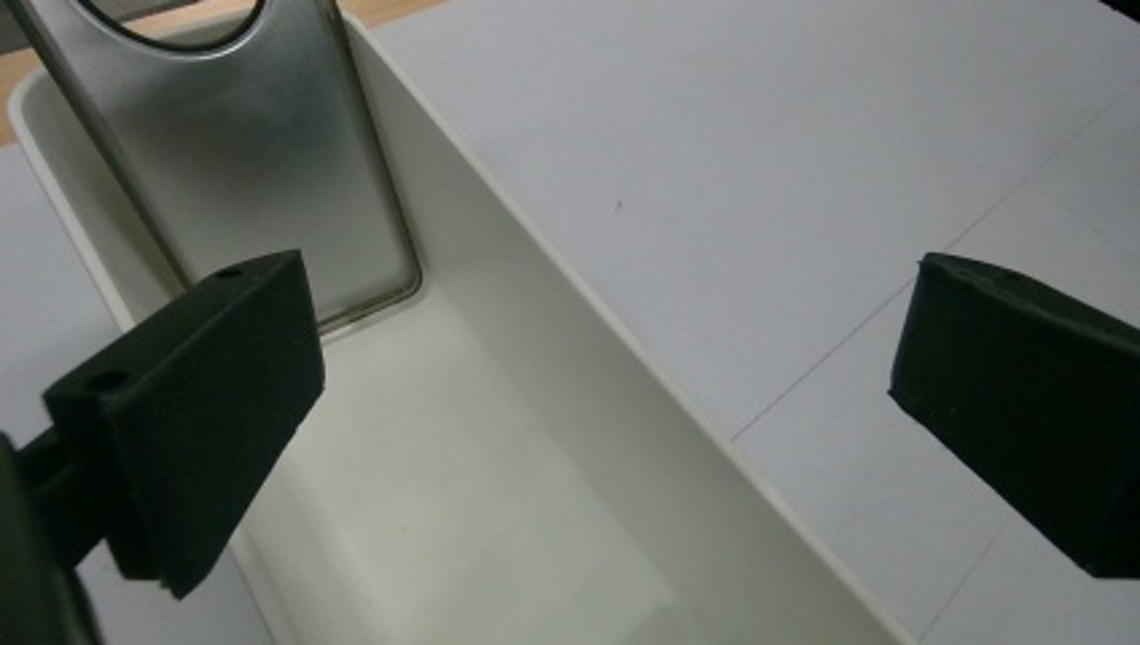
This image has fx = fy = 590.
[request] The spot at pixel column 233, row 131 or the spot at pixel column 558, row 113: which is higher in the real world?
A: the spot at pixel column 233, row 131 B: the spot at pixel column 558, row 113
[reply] A
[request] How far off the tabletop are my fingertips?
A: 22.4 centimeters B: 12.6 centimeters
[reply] B
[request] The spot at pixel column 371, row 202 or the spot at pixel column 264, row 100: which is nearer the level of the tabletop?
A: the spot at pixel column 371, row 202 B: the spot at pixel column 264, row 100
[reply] A
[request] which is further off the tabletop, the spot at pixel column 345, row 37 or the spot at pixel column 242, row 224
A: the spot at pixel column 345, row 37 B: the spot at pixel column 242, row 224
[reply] A
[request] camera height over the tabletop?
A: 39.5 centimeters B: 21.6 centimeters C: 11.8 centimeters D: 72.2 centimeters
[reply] B
